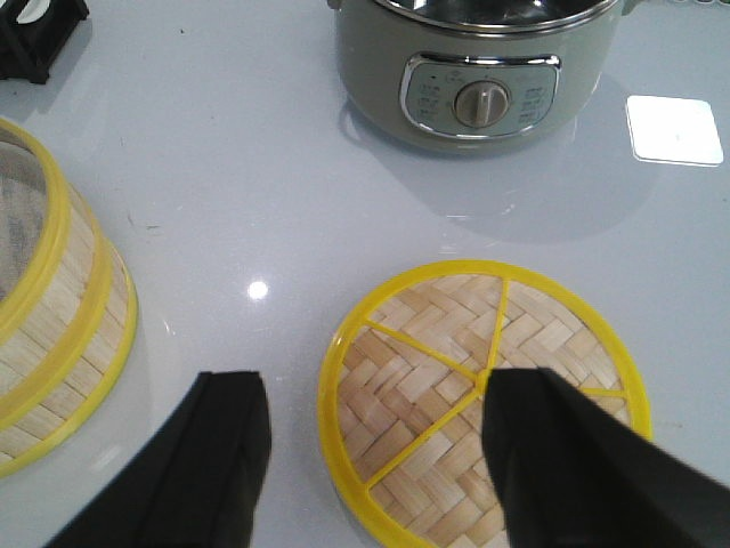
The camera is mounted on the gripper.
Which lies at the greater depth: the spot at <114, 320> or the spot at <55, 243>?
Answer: The spot at <114, 320>
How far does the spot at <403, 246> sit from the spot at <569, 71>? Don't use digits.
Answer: Nineteen centimetres
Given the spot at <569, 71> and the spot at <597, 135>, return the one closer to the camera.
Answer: The spot at <569, 71>
